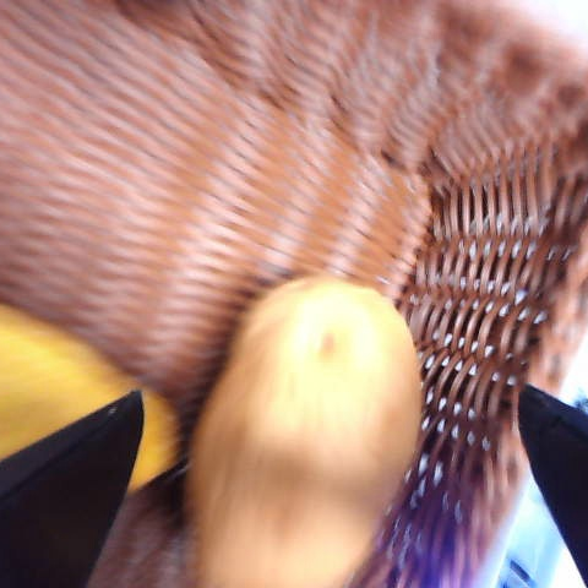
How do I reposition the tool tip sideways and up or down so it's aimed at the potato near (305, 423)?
left by 0.9 cm, down by 3.2 cm
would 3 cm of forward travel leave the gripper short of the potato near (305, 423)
yes
